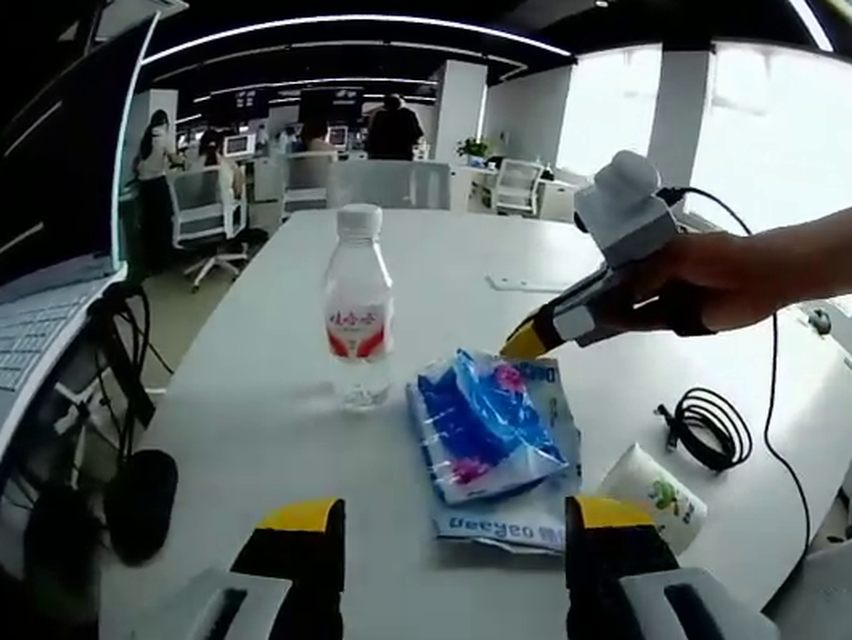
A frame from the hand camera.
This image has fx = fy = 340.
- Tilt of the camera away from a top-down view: 60°
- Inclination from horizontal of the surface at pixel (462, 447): 28°
